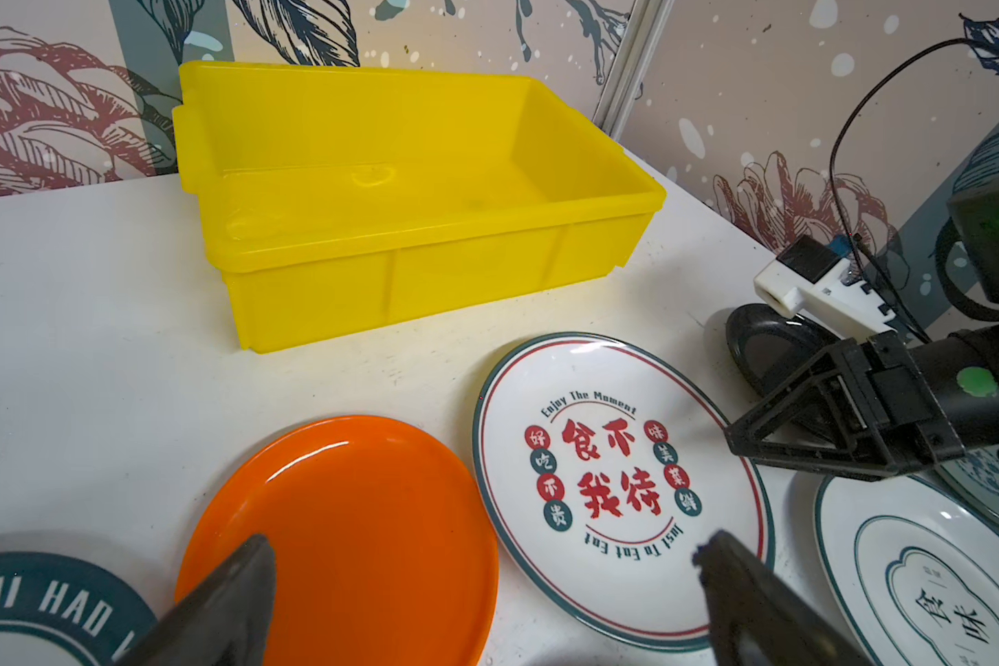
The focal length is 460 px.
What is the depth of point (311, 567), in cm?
23.7
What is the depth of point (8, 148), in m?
0.371
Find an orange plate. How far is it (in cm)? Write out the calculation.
Location: (343, 544)
Edges: (182, 563), (498, 563)
Apparent size = 498 − 182 = 316 px
Physical size ≈ 15.5 cm
Distance from the camera = focal length × physical size ÷ apparent size = 460 × 15.5 ÷ 316 = 22.6 cm
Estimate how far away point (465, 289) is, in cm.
38.0
